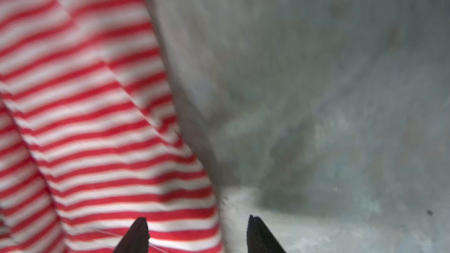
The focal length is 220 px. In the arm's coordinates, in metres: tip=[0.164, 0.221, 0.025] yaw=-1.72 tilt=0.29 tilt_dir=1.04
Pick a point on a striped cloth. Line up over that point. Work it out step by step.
Striped cloth: pixel (29, 125)
Going straight down, the gripper lands at: (198, 214)
Offset right in the picture ≈ -0.091 m
Offset up in the picture ≈ 0.032 m
Picture right, in the arm's axes = (cos(yaw), sin(yaw)) = (cos(-1.72), sin(-1.72)) = (-0.149, -0.989)
Picture up, in the arm's axes = (-sin(yaw), cos(yaw)) = (0.989, -0.149)
Move = offset right × picture right + offset up × picture up = -0.091 × (-0.149, -0.989) + 0.032 × (0.989, -0.149) = (0.045, 0.085) m
New position = tip + move = (0.164, 0.221) + (0.045, 0.085) = (0.209, 0.306) m
Length of the move = √(0.045² + 0.085²) = 0.096 m
Lined up already (within 0.02 m)? 0.096 ≥ 0.02, so no
